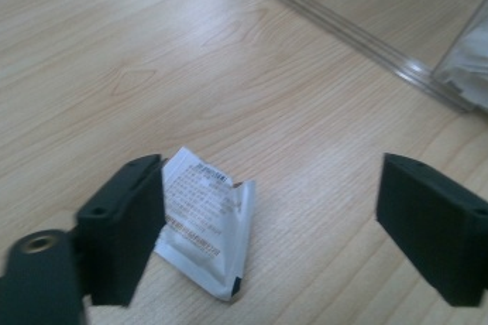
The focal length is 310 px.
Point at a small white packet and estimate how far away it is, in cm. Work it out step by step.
Position in the image: (203, 219)
Opposite edges: (196, 282), (211, 166)
Span in pixels = √((211 − 196)² + (282 − 166)²) = 117 px
Real span ≈ 5.3 cm
Depth = focal length × real span / span in pixels = 310 × 5.3 / 117 = 14.0 cm
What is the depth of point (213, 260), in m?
0.128
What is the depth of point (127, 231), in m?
0.069
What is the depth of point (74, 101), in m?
0.185
